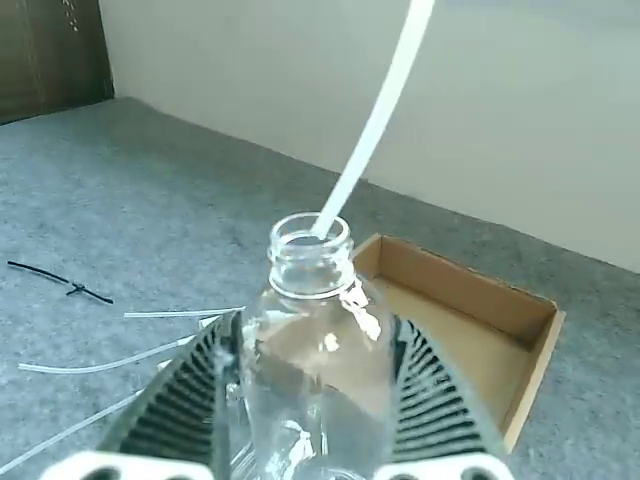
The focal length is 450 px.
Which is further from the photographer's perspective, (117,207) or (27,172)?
(27,172)

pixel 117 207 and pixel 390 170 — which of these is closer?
pixel 117 207

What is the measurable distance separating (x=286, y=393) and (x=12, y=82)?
700 mm

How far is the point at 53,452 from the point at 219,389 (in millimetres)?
215

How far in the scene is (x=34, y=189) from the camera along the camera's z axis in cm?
47.5

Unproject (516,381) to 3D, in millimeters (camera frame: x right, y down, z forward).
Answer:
(127, 97, 310)

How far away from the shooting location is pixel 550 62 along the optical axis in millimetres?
393

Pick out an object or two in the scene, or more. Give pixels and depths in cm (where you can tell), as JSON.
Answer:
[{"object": "white dip tube", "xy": [376, 120]}, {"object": "shallow cardboard box", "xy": [451, 340], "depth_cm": 33.8}]

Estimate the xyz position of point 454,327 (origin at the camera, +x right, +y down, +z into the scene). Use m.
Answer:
(0.095, 0.067, 0.350)

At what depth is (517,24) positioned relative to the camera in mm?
394

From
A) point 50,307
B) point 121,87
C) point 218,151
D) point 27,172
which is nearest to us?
point 50,307

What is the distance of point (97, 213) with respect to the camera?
0.45m

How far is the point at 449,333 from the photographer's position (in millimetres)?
344

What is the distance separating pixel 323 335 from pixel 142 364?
0.24 m

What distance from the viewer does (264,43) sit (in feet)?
1.77

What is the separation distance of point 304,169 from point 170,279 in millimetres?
245

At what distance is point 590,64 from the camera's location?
378mm

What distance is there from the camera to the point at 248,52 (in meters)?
0.56
